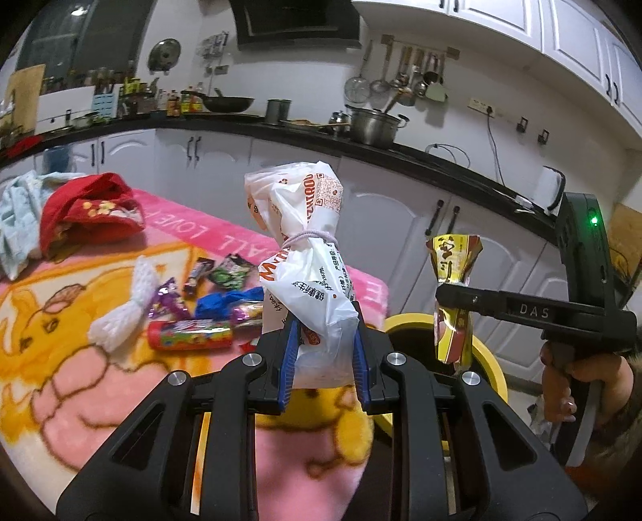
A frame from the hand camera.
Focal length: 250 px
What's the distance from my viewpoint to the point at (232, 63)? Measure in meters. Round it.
Close to 1.36 m.
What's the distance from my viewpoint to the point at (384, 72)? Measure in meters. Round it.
Close to 1.03 m.
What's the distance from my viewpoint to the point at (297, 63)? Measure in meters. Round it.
Close to 1.19 m.
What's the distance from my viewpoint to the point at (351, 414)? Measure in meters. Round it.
Close to 0.20 m.
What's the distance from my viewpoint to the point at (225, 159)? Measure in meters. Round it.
Close to 1.01 m.
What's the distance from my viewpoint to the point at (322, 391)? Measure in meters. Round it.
Close to 0.21 m.
